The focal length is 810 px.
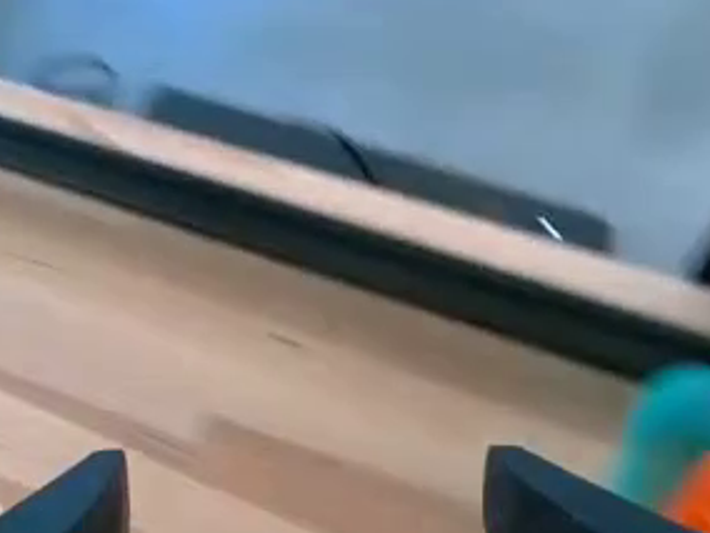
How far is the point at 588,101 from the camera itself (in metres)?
1.330

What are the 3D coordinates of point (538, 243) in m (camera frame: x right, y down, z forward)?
(0.070, -0.008, 0.334)

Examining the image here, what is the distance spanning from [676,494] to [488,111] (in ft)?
3.619

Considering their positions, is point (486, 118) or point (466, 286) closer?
point (466, 286)

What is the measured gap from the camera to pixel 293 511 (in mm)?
304

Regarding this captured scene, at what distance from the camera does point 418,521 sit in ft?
0.980

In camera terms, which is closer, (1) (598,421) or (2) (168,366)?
(1) (598,421)

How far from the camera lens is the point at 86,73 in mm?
1476

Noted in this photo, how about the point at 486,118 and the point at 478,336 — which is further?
the point at 486,118

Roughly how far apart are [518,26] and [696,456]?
1201mm

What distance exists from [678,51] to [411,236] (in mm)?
1160

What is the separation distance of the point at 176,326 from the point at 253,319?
0.034 m

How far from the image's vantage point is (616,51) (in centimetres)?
136.1

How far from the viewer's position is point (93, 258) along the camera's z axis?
0.355 metres

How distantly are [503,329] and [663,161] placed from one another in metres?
1.044

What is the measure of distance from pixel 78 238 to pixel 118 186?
0.030 m

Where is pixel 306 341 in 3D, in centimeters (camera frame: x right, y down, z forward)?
(-2.1, 3.1, 33.0)

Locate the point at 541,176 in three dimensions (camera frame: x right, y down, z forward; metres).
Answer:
(0.272, -0.131, 1.286)

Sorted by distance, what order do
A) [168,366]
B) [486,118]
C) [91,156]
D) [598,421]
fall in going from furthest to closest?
[486,118], [91,156], [168,366], [598,421]

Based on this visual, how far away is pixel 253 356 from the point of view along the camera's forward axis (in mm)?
330

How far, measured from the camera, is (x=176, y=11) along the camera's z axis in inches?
59.47

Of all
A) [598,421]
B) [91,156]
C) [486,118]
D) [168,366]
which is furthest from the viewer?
[486,118]

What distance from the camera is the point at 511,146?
1.312m
